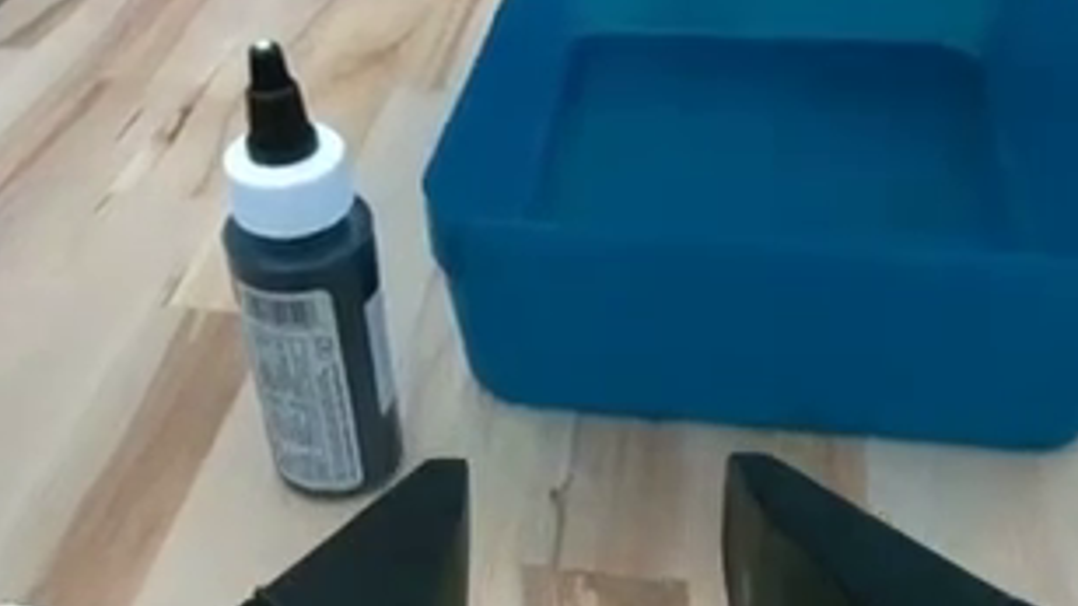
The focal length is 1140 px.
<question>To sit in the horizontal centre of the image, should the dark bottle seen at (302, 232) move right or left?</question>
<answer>right</answer>
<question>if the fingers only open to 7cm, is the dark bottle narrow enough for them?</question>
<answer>yes</answer>
